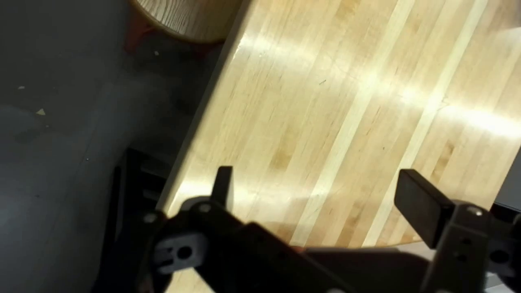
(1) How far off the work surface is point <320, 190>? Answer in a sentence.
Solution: Measured up from the work surface, point <320, 190> is at 0.000 meters.
